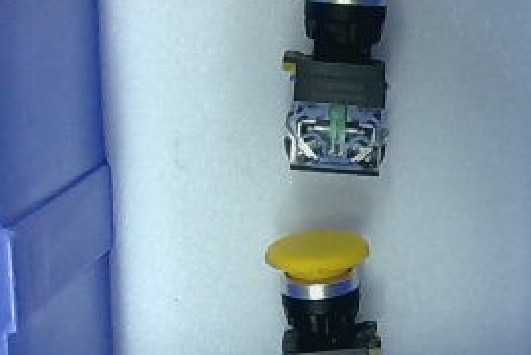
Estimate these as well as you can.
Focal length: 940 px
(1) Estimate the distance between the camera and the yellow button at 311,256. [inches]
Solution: 13.6 inches.
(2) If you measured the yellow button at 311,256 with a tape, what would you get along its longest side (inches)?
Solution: 1.4 inches.
